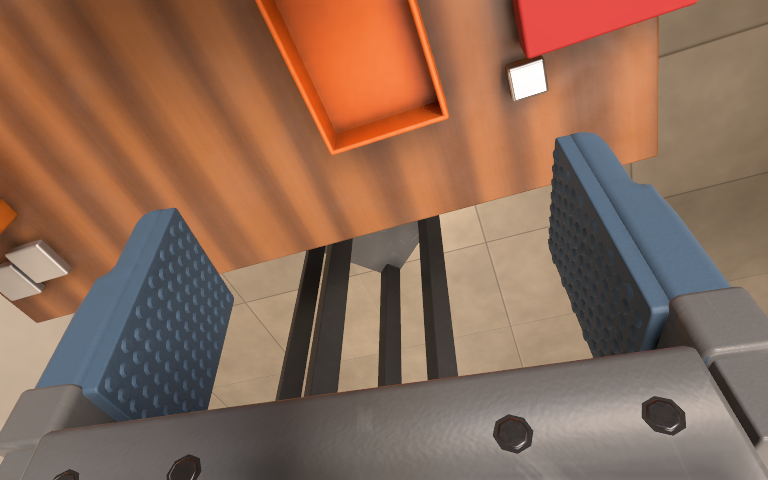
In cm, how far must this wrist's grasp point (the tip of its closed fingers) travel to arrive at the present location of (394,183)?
18.8

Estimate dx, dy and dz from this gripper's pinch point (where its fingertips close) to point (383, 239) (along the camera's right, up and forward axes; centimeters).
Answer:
(0.2, -0.2, 66.2)

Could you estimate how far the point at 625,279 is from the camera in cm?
8.4

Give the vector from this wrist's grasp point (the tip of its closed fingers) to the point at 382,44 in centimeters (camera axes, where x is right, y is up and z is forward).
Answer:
(0.2, 10.0, 12.3)

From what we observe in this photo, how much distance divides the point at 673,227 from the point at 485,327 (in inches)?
63.63

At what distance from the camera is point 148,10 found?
0.816ft

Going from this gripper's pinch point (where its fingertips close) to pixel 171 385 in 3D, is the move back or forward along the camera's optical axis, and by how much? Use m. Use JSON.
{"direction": "back", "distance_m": 0.024}

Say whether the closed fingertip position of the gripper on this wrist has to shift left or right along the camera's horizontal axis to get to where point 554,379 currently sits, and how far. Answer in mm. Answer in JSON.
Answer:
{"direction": "right", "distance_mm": 25}

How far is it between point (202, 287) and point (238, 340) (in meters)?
1.687

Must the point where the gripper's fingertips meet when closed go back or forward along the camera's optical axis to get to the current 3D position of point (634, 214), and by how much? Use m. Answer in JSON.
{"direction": "back", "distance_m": 0.042}

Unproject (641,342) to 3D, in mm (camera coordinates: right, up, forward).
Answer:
(44, -17, 82)

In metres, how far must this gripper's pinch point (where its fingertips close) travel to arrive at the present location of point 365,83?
0.161

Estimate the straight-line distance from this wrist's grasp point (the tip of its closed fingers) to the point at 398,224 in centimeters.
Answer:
20.7

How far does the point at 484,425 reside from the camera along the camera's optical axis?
6.1cm

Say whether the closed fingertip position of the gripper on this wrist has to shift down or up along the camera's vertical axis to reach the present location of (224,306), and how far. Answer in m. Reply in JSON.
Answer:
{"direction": "down", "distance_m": 0.023}

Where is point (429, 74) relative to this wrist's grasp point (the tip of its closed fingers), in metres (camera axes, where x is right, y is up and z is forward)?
(0.028, 0.087, 0.133)

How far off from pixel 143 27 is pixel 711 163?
1.358m

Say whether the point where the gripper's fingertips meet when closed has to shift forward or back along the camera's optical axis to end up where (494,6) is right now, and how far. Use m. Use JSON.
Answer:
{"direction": "forward", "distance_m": 0.114}

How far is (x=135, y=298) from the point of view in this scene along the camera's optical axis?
10.1 centimetres

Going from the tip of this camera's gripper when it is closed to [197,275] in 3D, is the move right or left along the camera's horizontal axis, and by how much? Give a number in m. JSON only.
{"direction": "left", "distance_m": 0.047}
